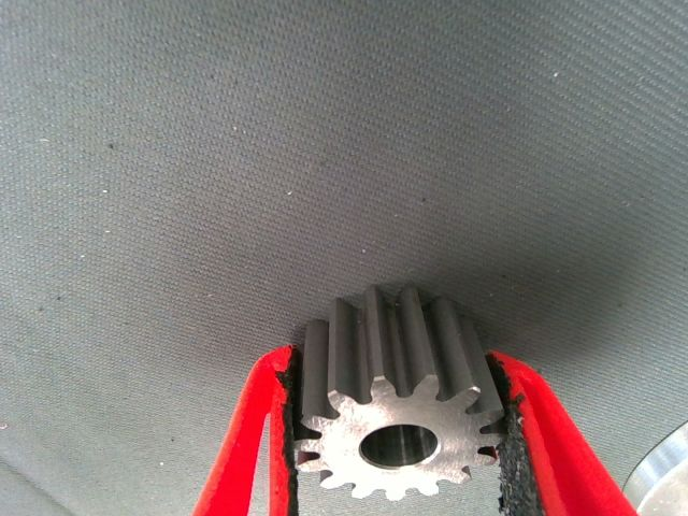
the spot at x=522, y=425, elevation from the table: 2.7 centimeters
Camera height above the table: 6.9 centimeters
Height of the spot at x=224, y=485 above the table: 3.7 centimeters
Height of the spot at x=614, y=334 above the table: 0.0 centimeters
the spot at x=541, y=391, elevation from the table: 2.1 centimeters
